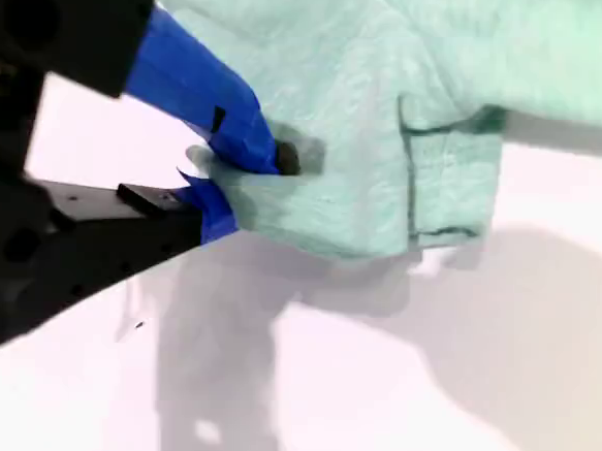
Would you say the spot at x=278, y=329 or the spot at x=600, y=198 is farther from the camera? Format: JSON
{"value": "spot at x=278, y=329"}

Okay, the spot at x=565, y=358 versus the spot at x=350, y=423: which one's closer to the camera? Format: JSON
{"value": "spot at x=565, y=358"}

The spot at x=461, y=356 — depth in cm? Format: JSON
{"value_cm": 9.1}

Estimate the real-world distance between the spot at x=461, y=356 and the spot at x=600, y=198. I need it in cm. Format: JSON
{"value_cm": 4.2}

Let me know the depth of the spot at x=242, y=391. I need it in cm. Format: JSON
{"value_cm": 12.7}

